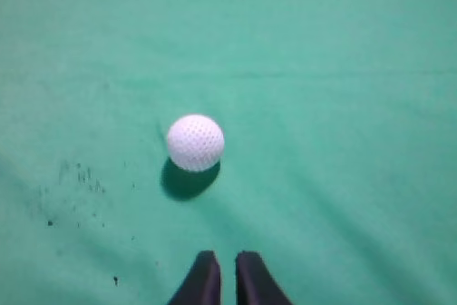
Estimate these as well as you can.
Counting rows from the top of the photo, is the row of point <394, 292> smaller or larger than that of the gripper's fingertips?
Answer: larger
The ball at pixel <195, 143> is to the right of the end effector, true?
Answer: no
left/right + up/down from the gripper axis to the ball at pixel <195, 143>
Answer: left by 15 millimetres, then down by 41 millimetres
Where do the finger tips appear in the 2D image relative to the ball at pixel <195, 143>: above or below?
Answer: below
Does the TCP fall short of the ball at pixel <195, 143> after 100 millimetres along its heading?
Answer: yes
